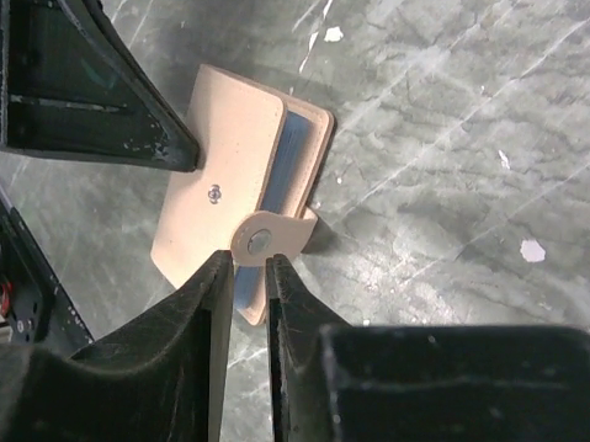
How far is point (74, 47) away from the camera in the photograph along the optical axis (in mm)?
192

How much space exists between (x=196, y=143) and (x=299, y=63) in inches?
2.33

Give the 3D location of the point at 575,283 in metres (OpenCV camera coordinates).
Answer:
(0.083, 0.018, 0.147)

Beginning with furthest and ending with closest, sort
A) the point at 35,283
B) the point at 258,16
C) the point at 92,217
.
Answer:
the point at 35,283, the point at 92,217, the point at 258,16

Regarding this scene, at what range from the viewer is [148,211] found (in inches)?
11.43

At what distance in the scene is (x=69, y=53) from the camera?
0.19 m

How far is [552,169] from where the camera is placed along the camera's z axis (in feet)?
0.49

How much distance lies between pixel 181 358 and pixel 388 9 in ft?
0.52

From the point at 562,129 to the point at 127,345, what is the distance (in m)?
0.14

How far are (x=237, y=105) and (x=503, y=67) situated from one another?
105mm

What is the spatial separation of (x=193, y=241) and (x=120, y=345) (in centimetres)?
15.6

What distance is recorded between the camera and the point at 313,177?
0.20 m

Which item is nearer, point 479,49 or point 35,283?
point 479,49

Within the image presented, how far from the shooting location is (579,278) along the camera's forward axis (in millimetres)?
147

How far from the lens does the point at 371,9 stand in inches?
7.31

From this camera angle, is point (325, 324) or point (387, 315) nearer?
point (325, 324)

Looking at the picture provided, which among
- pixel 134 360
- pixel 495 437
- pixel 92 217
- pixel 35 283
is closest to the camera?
pixel 495 437

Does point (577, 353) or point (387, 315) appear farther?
point (387, 315)

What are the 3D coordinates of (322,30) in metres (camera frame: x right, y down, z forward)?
(0.011, -0.080, 0.201)

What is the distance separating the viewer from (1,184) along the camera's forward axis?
45.5 centimetres

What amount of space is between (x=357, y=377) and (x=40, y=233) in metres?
0.43

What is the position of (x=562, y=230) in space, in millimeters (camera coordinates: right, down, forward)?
(80, 3, 149)

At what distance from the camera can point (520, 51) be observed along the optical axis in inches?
6.03
